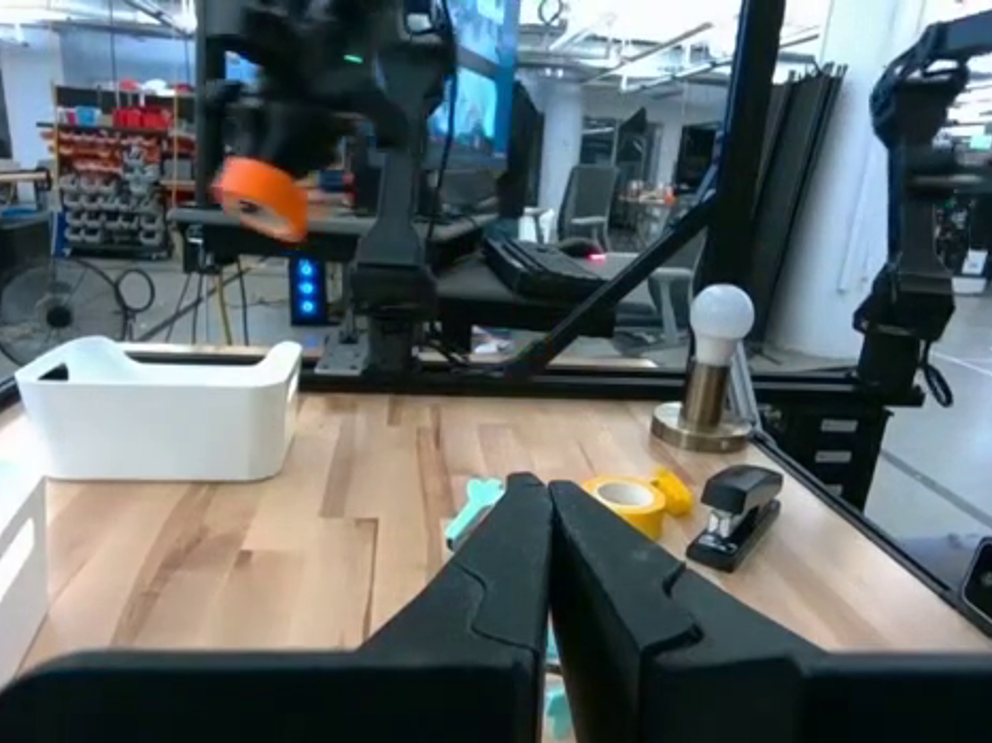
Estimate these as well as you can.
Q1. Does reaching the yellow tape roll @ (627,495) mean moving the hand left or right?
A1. Right!

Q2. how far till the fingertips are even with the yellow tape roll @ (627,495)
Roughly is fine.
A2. Estimated 28 centimeters.

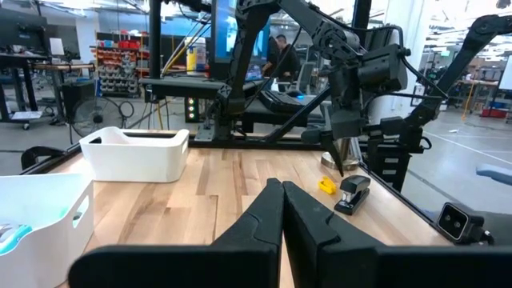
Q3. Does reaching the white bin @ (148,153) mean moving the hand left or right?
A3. Left!

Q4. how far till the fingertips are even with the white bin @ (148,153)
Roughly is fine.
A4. Estimated 27 centimeters.

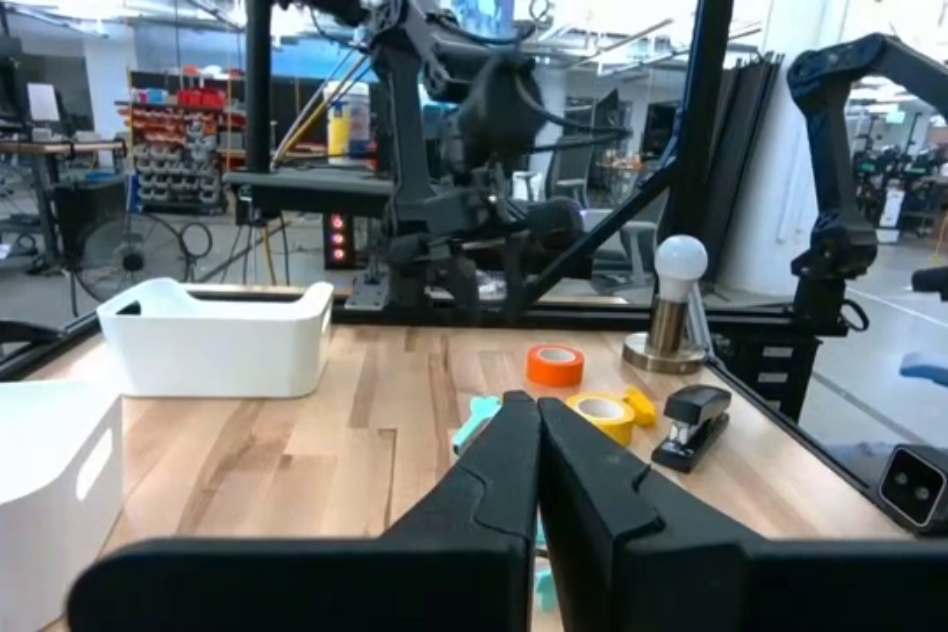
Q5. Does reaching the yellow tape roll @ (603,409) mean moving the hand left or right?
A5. Right!

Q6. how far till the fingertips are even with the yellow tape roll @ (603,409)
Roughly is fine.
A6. Estimated 28 centimeters.

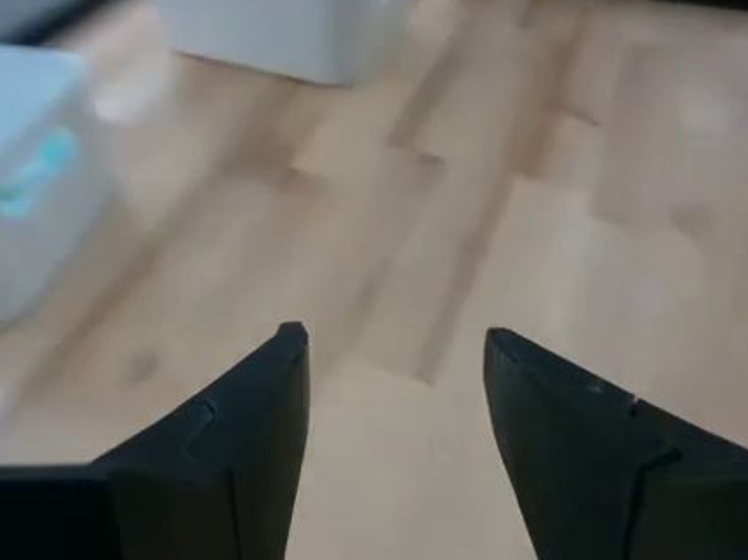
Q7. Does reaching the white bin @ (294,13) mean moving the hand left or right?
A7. Left!

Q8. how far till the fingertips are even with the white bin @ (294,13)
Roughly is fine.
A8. Estimated 31 centimeters.

